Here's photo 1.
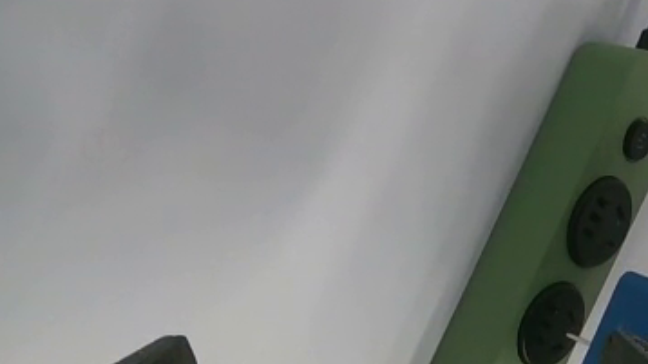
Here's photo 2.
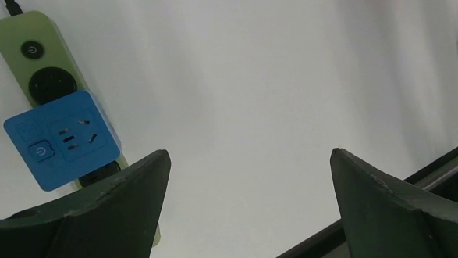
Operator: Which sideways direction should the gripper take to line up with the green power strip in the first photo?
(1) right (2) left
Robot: (1) right
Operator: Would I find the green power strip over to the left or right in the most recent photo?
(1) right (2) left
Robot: (2) left
